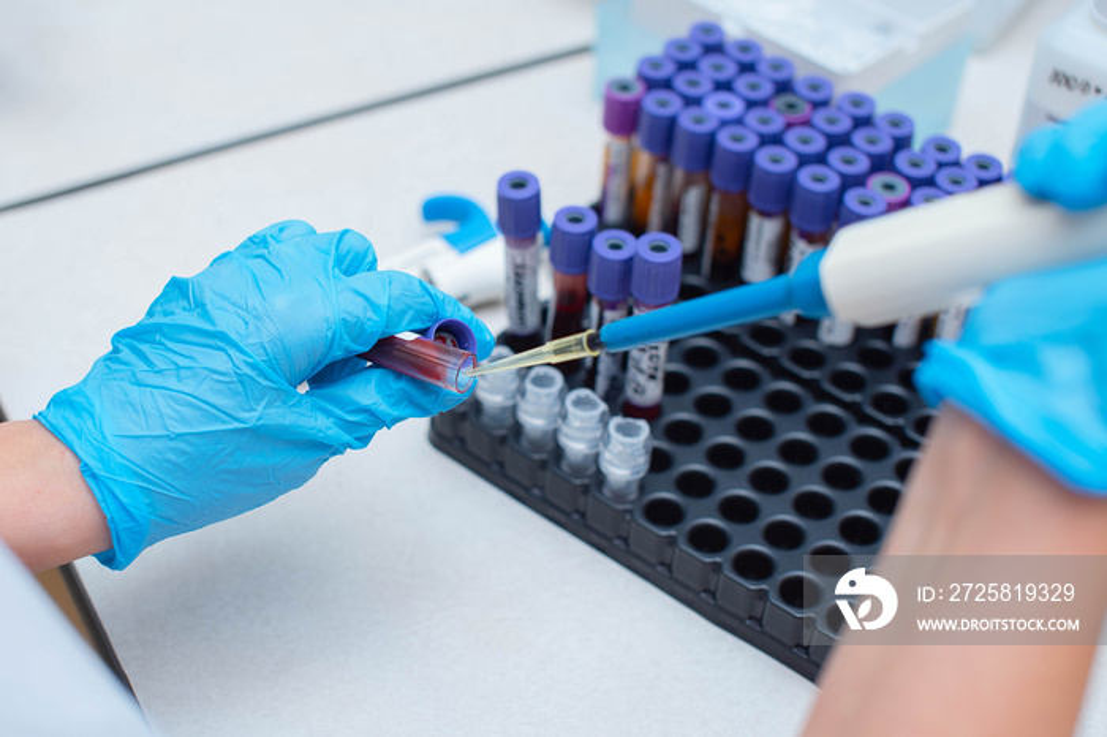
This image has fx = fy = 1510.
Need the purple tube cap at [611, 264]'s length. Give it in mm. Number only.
23
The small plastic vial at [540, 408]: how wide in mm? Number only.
14
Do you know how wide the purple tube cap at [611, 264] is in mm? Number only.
14
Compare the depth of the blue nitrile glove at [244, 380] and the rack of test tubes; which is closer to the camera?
blue nitrile glove
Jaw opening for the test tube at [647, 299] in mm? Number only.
13
